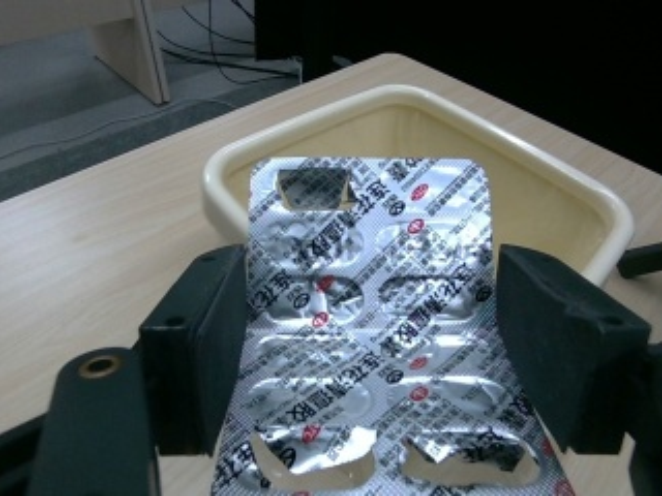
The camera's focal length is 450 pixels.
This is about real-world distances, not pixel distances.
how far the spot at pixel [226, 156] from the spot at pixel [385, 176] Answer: around 10.7 centimetres
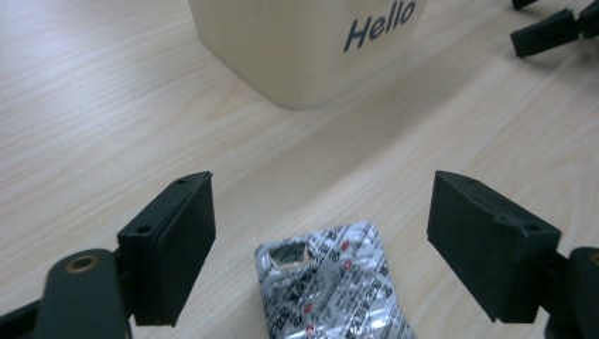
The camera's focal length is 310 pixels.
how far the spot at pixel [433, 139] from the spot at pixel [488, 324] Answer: around 11.1 centimetres
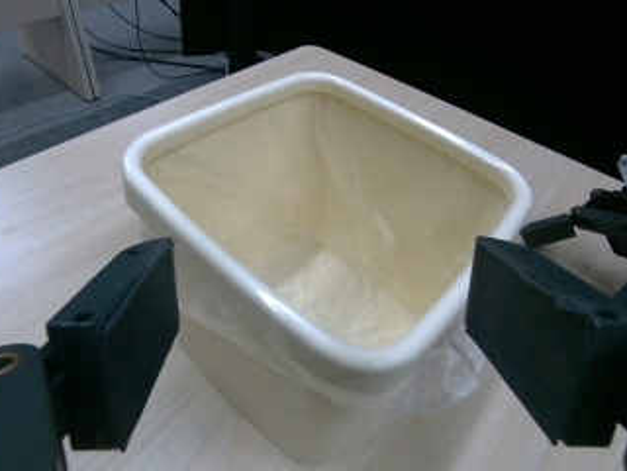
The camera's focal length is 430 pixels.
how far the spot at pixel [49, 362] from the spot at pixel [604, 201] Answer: around 41.4 centimetres
